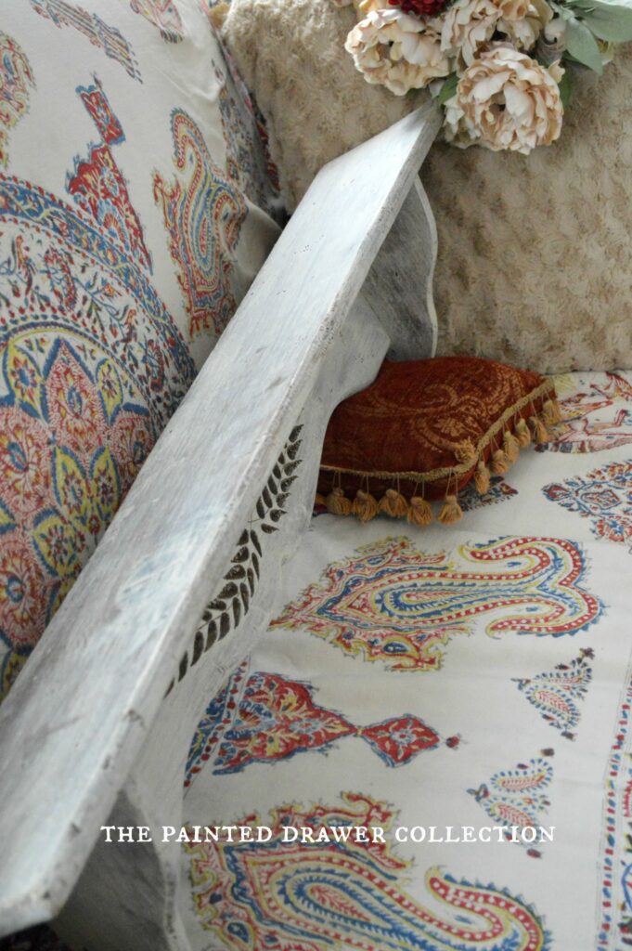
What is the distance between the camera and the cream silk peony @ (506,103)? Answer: 118.0 centimetres
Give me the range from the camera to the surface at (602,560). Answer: 111.6 centimetres
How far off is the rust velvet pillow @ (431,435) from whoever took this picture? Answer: 118.7 centimetres
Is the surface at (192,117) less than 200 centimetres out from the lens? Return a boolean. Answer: True
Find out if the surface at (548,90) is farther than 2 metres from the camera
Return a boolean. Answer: False
